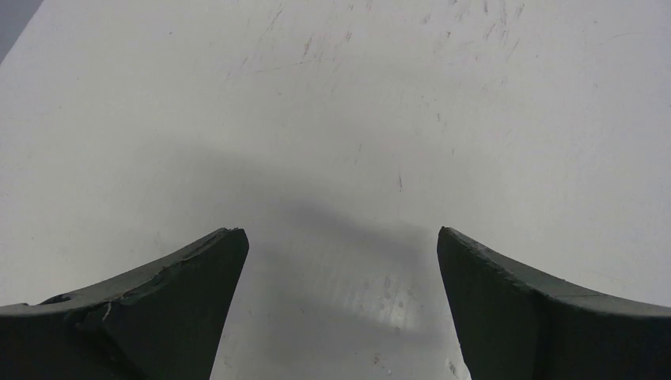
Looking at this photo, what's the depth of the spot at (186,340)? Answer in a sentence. I'd estimate 0.098 m.
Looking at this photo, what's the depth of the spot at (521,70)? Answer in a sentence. I'd estimate 0.227 m.
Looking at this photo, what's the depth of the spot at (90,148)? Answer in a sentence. I'd estimate 0.214 m.
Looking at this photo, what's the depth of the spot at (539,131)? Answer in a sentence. I'd estimate 0.209 m.
